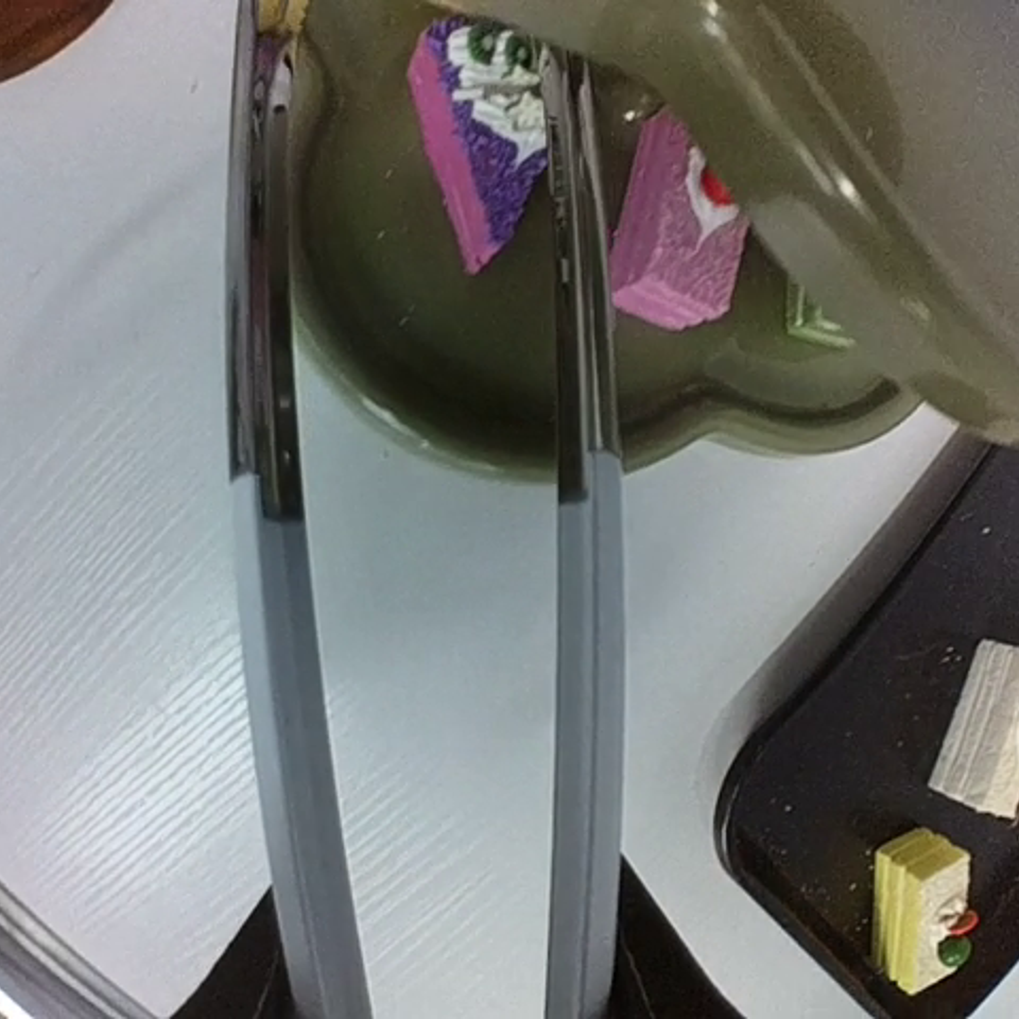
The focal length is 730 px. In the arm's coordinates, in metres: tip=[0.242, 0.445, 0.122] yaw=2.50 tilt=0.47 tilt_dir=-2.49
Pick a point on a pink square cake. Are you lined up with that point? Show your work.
Pink square cake: pixel (678, 196)
Where the gripper would land: (401, 680)
Gap right in the image ~ 0.075 m
Gap up in the image ~ 0.136 m
Image right, in the arm's axes = (cos(yaw), sin(yaw)) = (cos(2.50), sin(2.50)) = (-0.801, 0.598)
Image up, in the arm's axes = (-sin(yaw), cos(yaw)) = (-0.598, -0.801)
Move = gap right * image right + gap up * image up = 0.075 * (-0.801, 0.598) + 0.136 * (-0.598, -0.801) = (-0.141, -0.064) m
Target = tip + move = (0.242, 0.445) + (-0.141, -0.064) = (0.101, 0.381) m
Distance to move = sqrt((-0.141)**2 + (-0.064)**2) = 0.155 m
Lined up (within 0.02 m)? 0.155 >= 0.02, so no
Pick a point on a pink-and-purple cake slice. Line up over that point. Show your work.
Pink-and-purple cake slice: pixel (480, 132)
Where the gripper would land: (401, 680)
Gap right in the image ~ 0.021 m
Gap up in the image ~ 0.151 m
Image right, in the arm's axes = (cos(yaw), sin(yaw)) = (cos(2.50), sin(2.50)) = (-0.801, 0.598)
Image up, in the arm's axes = (-sin(yaw), cos(yaw)) = (-0.598, -0.801)
Move = gap right * image right + gap up * image up = 0.021 * (-0.801, 0.598) + 0.151 * (-0.598, -0.801) = (-0.107, -0.108) m
Target = tip + move = (0.242, 0.445) + (-0.107, -0.108) = (0.135, 0.337) m
Distance to move = sqrt((-0.107)**2 + (-0.108)**2) = 0.152 m
Lined up before moving (within 0.02 m)? 0.152 >= 0.02, so no
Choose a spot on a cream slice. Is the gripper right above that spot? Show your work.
Cream slice: pixel (996, 722)
Where the gripper would land: (401, 680)
Gap right in the image ~ 0.225 m
Gap up in the image ~ -0.037 m
Image right, in the arm's axes = (cos(yaw), sin(yaw)) = (cos(2.50), sin(2.50)) = (-0.801, 0.598)
Image up, in the arm's axes = (-sin(yaw), cos(yaw)) = (-0.598, -0.801)
Move = gap right * image right + gap up * image up = 0.225 * (-0.801, 0.598) + (-0.037) * (-0.598, -0.801) = (-0.158, 0.164) m
Target = tip + move = (0.242, 0.445) + (-0.158, 0.164) = (0.084, 0.609) m
Distance to move = sqrt((-0.158)**2 + 0.164**2) = 0.228 m
Lined up (within 0.02 m)? 0.228 >= 0.02, so no
